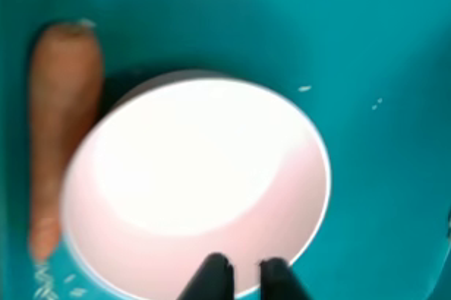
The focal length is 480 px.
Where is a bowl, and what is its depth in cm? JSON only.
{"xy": [198, 179], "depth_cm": 24.7}
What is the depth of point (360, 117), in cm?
27.1
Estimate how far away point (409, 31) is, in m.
0.256
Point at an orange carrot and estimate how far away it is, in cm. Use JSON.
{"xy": [68, 56], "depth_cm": 19.3}
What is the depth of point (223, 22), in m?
0.230
